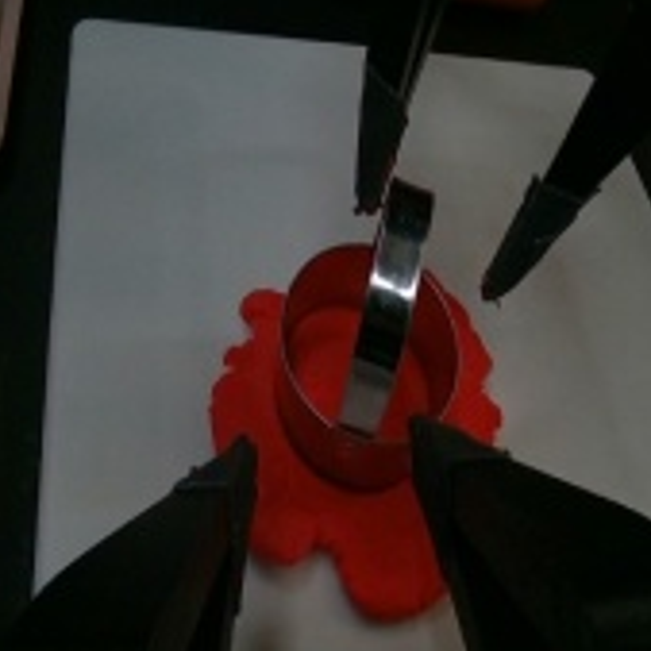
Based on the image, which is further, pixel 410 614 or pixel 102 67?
pixel 102 67

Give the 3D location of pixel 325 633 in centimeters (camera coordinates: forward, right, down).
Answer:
(18.0, 0.0, 7.0)

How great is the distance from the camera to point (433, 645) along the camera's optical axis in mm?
186

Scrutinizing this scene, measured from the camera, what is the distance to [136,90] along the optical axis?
0.255 m

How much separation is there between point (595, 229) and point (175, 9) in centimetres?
20.9

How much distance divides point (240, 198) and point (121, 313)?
6.1 centimetres

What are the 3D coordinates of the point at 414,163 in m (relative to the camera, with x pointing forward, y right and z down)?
(0.274, 0.040, -0.054)

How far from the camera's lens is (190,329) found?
8.44 inches

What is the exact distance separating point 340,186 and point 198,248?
2.58 inches

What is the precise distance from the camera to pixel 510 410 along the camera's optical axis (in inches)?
9.05

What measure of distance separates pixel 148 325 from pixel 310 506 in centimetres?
7.5

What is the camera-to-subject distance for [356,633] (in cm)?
18.2

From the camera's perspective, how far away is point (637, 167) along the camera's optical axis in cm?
30.9

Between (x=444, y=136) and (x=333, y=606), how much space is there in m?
0.174

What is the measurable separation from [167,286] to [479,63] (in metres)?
0.190

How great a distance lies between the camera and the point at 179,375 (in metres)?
0.206

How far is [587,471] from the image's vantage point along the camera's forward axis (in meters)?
0.226

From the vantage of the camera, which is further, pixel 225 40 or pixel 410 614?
pixel 225 40

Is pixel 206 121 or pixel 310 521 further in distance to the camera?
pixel 206 121

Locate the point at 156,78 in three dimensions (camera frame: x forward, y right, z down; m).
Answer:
(0.260, -0.072, -0.079)

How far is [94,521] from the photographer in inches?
7.10
